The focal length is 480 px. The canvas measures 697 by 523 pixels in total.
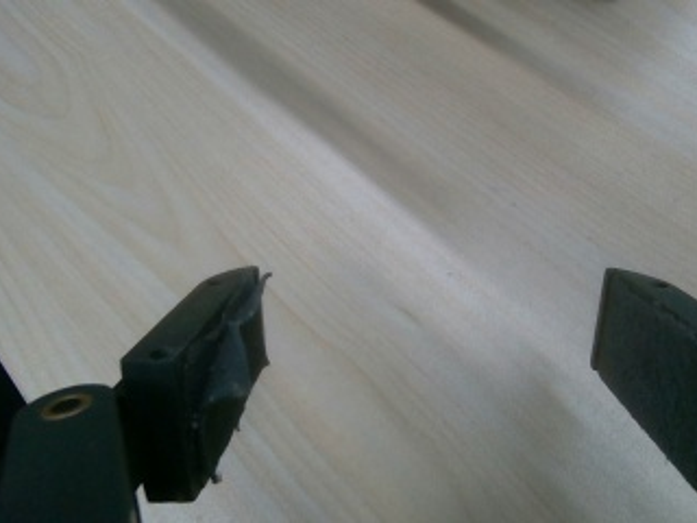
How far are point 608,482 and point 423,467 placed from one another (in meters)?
0.045

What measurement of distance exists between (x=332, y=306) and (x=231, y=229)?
0.042m

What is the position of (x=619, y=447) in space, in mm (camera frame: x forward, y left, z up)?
(113, -68, -47)

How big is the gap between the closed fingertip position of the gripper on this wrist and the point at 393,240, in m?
0.035

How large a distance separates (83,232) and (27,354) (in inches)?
1.61

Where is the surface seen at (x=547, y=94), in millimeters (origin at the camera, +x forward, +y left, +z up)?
(155, -68, 57)

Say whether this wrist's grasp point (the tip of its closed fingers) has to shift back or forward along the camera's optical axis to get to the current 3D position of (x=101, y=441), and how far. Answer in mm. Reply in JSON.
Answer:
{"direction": "back", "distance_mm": 52}

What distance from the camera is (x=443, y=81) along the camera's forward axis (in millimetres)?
164

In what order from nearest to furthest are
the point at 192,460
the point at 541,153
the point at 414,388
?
the point at 192,460, the point at 414,388, the point at 541,153

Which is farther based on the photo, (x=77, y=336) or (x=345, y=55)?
(x=345, y=55)

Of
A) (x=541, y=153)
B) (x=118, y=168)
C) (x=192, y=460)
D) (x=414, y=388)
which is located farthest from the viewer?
(x=118, y=168)

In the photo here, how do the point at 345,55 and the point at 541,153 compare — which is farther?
the point at 345,55

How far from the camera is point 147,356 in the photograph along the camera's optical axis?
0.219ft

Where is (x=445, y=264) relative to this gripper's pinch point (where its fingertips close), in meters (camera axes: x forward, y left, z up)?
(0.027, -0.011, 0.005)

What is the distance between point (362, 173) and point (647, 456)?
11.2 cm

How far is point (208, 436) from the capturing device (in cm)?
7.1

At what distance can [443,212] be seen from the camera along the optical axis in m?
0.145

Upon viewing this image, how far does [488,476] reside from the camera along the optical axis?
0.116 m

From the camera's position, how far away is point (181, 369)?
6.6cm

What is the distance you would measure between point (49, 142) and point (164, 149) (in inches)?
1.79

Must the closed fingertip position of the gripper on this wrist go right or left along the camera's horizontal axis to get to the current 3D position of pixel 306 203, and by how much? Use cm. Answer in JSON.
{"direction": "left", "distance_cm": 3.1}

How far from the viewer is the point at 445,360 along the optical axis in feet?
0.419

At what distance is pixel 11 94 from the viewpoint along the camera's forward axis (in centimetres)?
19.2

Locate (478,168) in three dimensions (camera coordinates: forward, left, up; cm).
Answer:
(14.9, -4.2, 3.0)

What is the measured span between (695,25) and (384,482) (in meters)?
0.184

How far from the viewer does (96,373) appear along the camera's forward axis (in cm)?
14.2
